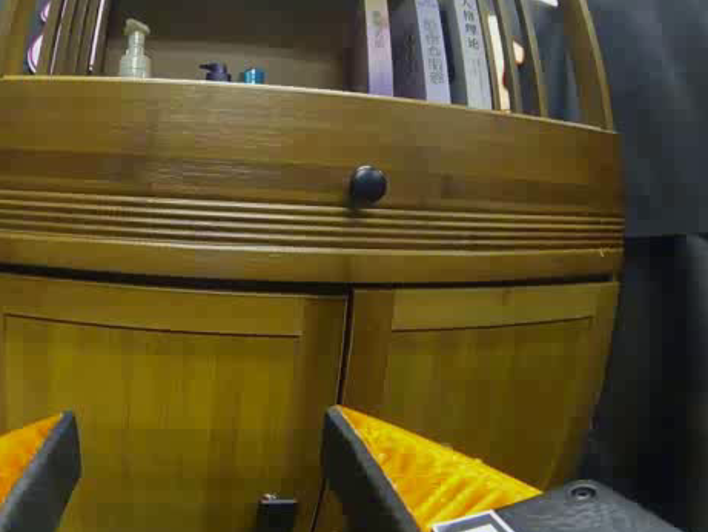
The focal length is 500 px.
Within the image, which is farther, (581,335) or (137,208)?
(581,335)

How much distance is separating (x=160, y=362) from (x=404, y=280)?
17.2 cm

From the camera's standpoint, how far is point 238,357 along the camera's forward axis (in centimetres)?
31.1

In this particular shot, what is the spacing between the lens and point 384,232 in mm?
330

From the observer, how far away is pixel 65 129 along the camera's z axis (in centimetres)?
25.4

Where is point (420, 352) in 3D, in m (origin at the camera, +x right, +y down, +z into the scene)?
(0.050, 0.071, 0.352)

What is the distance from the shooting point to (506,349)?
0.376 m

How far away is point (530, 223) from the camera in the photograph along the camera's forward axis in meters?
0.366

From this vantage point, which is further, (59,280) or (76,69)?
(76,69)

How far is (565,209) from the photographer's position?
376mm

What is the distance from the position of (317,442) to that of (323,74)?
1.958 ft

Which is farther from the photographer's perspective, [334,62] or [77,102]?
[334,62]

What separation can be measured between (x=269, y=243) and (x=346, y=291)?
64 mm

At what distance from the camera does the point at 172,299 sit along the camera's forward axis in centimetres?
28.9

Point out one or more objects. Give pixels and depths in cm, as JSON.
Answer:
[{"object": "wooden shoe cabinet", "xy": [297, 149], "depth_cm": 30.6}, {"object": "round knob", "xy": [367, 183], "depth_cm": 31.5}]

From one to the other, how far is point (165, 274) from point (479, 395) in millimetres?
261

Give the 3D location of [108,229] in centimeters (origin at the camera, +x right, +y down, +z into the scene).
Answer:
(-14.7, -2.2, 26.9)

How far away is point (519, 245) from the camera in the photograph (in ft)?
1.197
